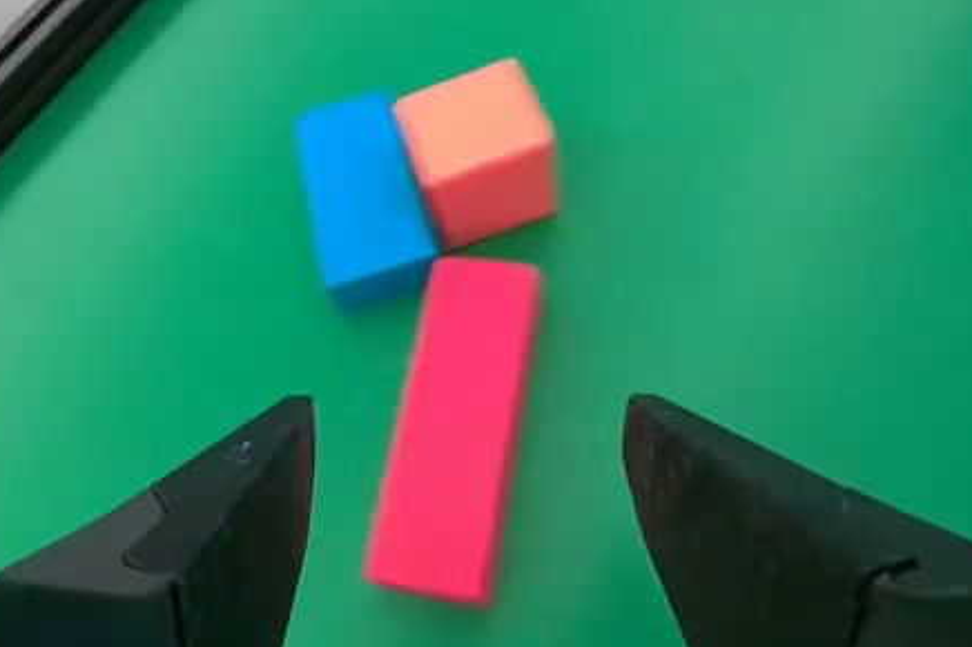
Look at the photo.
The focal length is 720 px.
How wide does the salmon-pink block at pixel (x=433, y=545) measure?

0.025 m.

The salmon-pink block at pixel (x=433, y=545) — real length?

0.075 m.

